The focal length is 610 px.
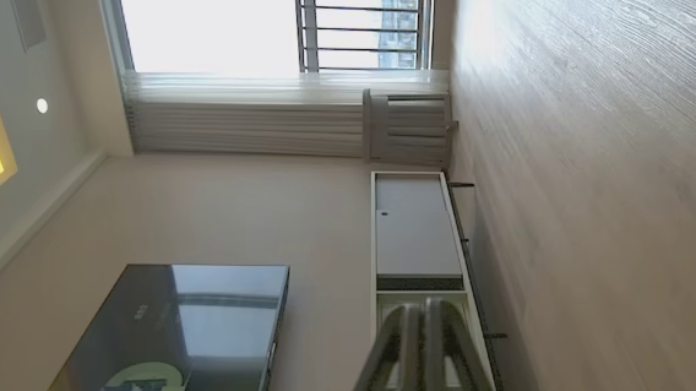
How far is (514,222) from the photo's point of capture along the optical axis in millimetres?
2098

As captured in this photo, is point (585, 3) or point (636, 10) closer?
point (636, 10)

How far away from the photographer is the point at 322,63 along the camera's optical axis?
13.039 ft

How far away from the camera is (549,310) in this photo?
5.572 ft

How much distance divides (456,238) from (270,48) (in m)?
2.179

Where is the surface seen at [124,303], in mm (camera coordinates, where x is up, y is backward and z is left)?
(-430, -2482, 873)

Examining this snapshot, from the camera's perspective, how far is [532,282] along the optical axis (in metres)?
1.865

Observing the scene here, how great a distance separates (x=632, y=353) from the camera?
1.119 meters

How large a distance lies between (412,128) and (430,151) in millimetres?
183

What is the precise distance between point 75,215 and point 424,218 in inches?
79.13

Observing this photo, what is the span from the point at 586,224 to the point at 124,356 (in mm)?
1660

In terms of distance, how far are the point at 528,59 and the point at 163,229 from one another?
2090 millimetres

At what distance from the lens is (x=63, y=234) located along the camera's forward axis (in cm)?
321.8

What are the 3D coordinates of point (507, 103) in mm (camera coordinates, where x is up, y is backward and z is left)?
(339, -2198, -592)

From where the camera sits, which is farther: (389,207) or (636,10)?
(389,207)

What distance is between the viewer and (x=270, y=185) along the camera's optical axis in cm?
360.7

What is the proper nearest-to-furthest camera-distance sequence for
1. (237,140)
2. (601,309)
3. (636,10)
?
(636,10) < (601,309) < (237,140)

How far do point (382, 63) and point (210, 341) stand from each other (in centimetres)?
229.4

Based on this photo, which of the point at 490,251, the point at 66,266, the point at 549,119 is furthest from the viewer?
the point at 66,266

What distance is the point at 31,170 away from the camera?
338.2cm

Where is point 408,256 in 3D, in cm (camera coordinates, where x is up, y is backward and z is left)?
(-22.7, -220.1, -22.5)

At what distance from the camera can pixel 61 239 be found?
10.408 feet

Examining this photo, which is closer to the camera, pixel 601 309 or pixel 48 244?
pixel 601 309
